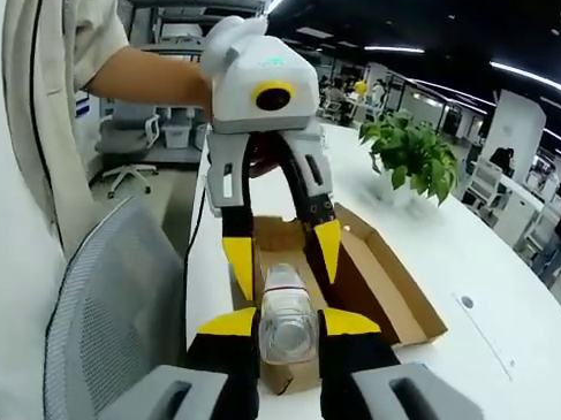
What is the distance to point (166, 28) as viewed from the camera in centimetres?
275.3

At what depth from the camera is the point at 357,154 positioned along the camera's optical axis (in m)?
1.23

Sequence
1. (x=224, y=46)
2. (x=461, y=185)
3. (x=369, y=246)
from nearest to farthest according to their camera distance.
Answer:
1. (x=224, y=46)
2. (x=369, y=246)
3. (x=461, y=185)

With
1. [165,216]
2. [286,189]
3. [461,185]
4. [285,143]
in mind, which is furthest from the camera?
[461,185]

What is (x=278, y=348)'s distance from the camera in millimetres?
98

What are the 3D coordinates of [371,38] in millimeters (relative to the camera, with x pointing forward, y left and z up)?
(4391, -2124, 4069)

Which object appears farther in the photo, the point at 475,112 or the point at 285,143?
the point at 475,112

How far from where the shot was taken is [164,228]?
1.61 metres

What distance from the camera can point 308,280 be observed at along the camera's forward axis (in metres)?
0.44

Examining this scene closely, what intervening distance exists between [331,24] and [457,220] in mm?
5593

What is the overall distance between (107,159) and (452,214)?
275.4cm

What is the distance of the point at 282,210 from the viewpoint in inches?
25.29

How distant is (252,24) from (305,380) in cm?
33.9

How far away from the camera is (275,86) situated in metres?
0.14

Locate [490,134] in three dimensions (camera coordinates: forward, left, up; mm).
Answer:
(3633, -4587, 1647)

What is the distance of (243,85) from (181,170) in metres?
2.48

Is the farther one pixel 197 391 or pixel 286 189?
pixel 286 189

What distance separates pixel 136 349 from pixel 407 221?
77.4cm

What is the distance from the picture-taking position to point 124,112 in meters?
1.62

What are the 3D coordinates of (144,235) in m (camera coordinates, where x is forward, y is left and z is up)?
(0.330, 0.209, -0.040)

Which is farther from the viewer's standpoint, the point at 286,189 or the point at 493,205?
the point at 493,205

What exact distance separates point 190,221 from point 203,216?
1290 millimetres

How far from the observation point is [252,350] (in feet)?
0.25
